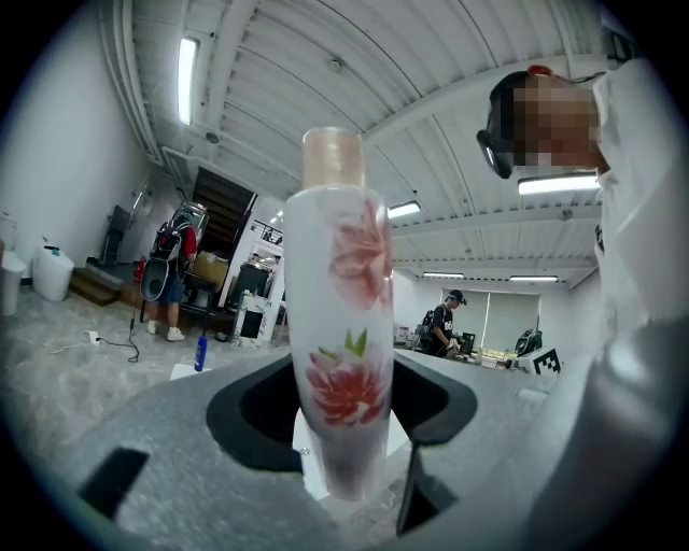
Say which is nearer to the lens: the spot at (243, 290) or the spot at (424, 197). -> the spot at (424, 197)
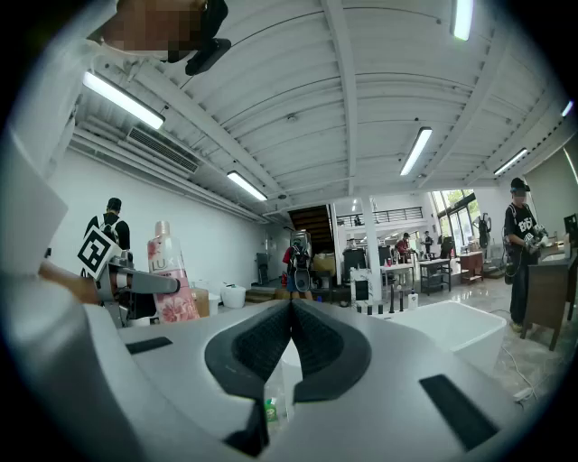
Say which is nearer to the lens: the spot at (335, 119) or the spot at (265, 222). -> the spot at (335, 119)
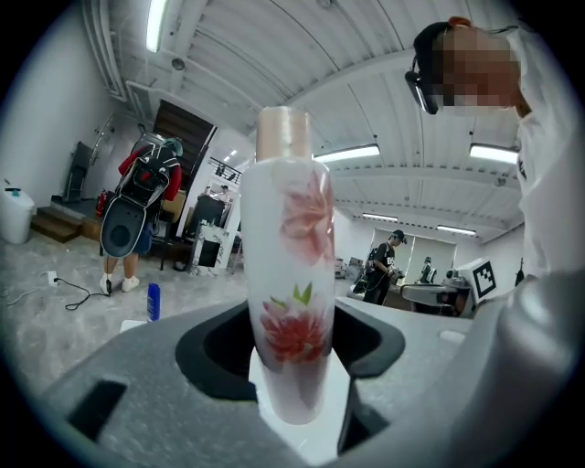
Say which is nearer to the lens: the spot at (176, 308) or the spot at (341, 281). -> the spot at (176, 308)
